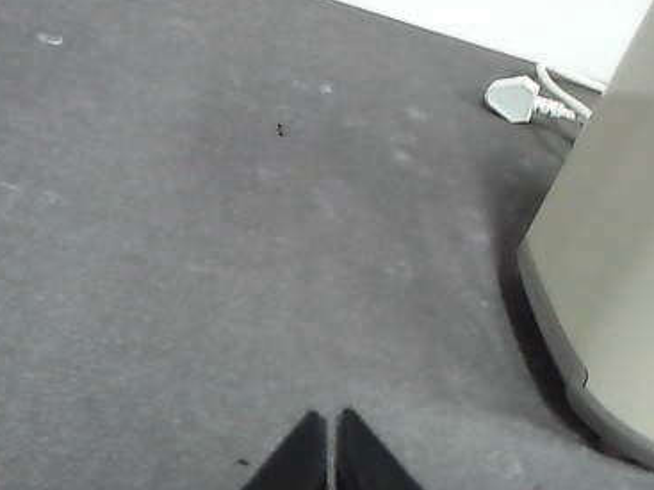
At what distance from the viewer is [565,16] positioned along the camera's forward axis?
74.4 centimetres

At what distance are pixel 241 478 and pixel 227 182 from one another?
184 mm

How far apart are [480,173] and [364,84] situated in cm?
11.9

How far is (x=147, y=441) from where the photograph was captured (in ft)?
0.88

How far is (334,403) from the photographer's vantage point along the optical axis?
12.06 inches

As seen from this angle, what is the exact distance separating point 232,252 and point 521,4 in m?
0.48

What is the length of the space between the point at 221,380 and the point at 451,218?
20.3 centimetres

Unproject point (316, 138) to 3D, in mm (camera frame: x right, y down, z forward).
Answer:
(-6, -65, 488)

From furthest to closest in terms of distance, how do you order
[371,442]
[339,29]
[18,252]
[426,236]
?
[339,29]
[426,236]
[18,252]
[371,442]

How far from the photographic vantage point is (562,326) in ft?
1.11

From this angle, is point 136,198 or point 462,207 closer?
point 136,198

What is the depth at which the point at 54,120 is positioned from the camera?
0.41 meters

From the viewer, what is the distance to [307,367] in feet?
1.04

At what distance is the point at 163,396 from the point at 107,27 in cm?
32.0

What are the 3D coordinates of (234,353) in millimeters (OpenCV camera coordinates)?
(-36, 42, 313)

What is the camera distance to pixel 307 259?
37.9 cm

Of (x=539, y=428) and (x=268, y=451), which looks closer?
(x=268, y=451)

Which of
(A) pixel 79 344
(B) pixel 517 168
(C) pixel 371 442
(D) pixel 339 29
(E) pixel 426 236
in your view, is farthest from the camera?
(D) pixel 339 29

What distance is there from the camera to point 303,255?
0.38 m

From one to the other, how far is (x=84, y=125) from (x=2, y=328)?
0.521 ft

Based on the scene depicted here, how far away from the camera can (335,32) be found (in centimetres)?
65.4

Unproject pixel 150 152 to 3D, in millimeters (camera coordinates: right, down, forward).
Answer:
(-90, -48, 415)

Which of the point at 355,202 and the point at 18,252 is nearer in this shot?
the point at 18,252
